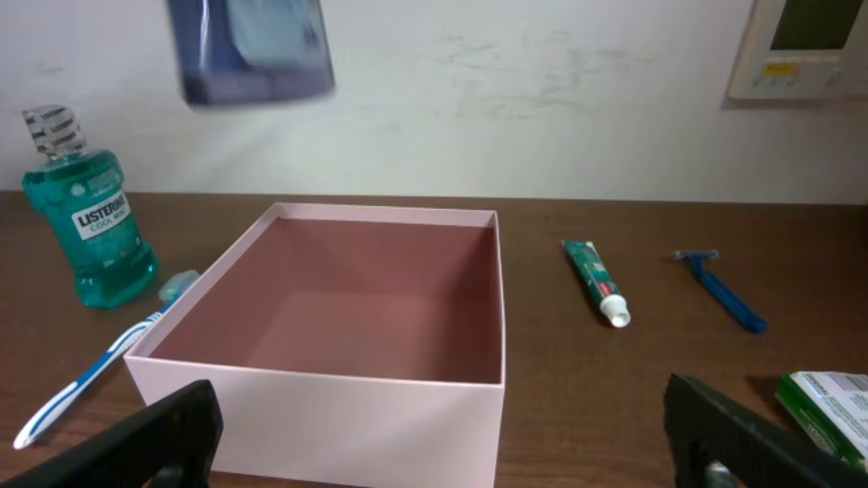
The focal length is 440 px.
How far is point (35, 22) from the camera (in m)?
0.55
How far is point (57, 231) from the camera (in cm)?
37.2
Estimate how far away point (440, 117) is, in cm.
57.8
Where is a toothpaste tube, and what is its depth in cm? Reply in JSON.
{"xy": [610, 300], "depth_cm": 38.0}
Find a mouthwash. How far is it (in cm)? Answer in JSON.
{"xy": [73, 190], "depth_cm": 36.0}
